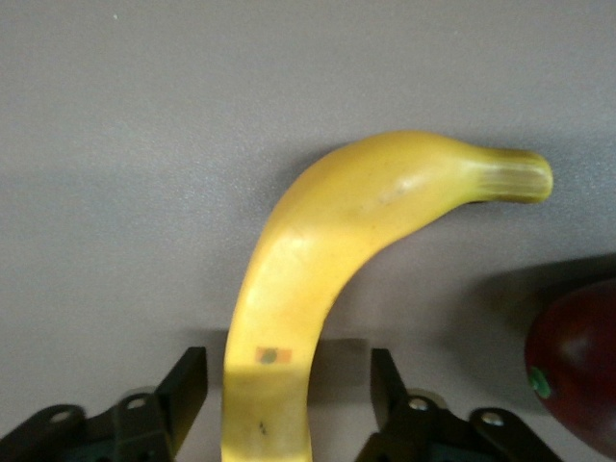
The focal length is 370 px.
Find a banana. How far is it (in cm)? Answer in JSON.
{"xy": [318, 250], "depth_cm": 12.0}
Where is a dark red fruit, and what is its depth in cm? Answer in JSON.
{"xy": [577, 376], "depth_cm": 10.9}
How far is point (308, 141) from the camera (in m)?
0.150
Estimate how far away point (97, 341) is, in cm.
17.3
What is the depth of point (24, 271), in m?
0.173
